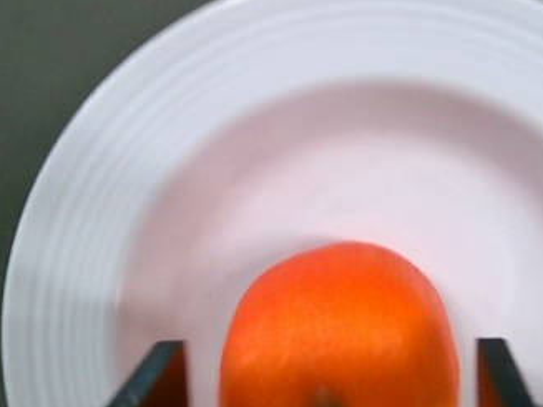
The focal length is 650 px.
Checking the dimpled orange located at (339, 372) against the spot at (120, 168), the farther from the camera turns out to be the spot at (120, 168).
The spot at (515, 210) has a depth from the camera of 7.6 inches.
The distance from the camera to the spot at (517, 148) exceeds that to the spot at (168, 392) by 1.3 inches.
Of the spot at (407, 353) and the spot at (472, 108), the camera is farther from the spot at (472, 108).
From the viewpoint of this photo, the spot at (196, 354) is 8.8 inches away.
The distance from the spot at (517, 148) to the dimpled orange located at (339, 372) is 3.4 inches.
